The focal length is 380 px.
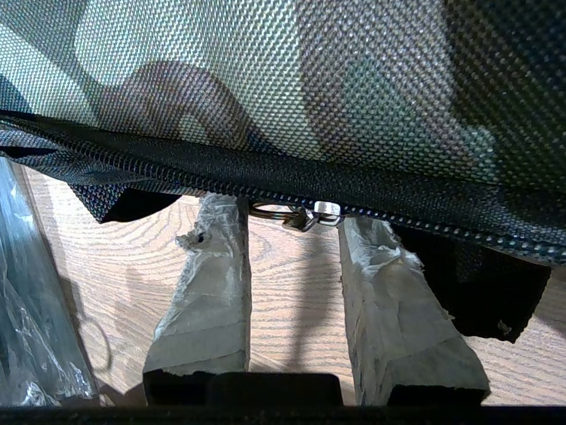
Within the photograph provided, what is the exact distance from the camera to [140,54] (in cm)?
8.8

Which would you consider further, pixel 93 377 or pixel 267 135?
pixel 93 377

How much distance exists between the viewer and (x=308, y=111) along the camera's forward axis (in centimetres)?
7.5

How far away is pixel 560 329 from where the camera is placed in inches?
8.57

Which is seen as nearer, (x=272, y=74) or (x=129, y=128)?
(x=272, y=74)

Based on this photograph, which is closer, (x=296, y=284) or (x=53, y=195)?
(x=296, y=284)

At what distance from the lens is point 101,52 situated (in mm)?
94

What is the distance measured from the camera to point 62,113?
0.368 feet

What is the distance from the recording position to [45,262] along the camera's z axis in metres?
0.489

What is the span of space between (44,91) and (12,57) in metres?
0.014

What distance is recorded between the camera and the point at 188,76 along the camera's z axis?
0.084 meters

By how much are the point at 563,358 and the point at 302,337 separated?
0.169 m

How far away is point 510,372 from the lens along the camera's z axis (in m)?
0.239

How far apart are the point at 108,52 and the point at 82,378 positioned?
59.1cm

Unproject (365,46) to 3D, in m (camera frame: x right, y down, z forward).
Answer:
(0.014, -0.028, 0.066)

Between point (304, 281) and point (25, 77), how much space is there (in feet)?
0.741

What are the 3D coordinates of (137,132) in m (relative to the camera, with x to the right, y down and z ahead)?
(-0.041, -0.022, 0.104)

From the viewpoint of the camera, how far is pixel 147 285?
0.399 metres

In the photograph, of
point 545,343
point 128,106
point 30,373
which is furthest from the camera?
point 30,373

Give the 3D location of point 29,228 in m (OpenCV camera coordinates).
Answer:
(-0.328, 0.021, 0.471)

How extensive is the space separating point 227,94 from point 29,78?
75 mm

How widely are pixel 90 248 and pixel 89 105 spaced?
37.8 cm

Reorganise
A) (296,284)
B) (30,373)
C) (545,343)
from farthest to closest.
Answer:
1. (30,373)
2. (296,284)
3. (545,343)
